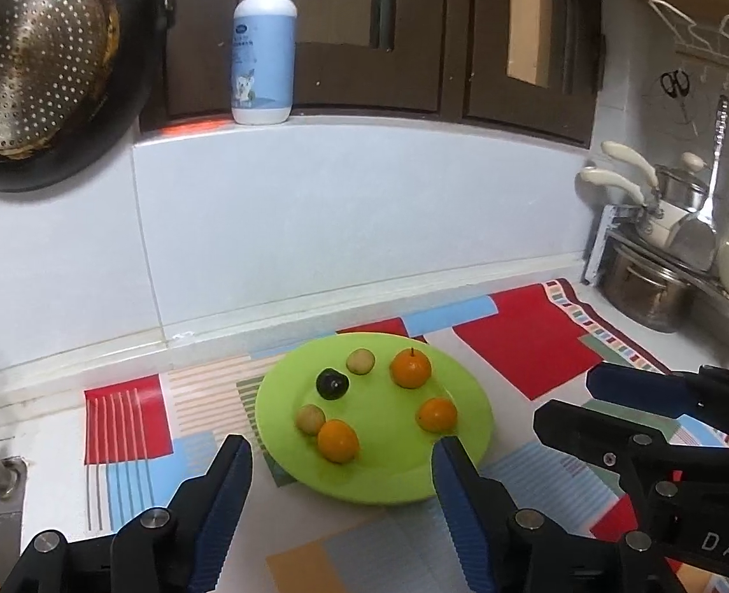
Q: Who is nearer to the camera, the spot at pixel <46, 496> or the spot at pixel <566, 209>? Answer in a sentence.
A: Of the spot at pixel <46, 496> and the spot at pixel <566, 209>, the camera is closer to the spot at pixel <46, 496>.
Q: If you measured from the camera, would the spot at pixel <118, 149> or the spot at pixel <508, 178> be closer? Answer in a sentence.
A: In the depth comparison of the spot at pixel <118, 149> and the spot at pixel <508, 178>, the closer one is the spot at pixel <118, 149>.
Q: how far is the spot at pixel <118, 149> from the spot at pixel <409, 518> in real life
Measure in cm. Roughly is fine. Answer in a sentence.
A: Between the spot at pixel <409, 518> and the spot at pixel <118, 149>, the distance is 38 centimetres.
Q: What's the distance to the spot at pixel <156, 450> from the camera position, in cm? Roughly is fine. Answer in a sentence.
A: From the lens, the spot at pixel <156, 450> is about 29 centimetres away.
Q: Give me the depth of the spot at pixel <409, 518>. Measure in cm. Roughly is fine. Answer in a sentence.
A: The scene depth at the spot at pixel <409, 518> is 26 centimetres.
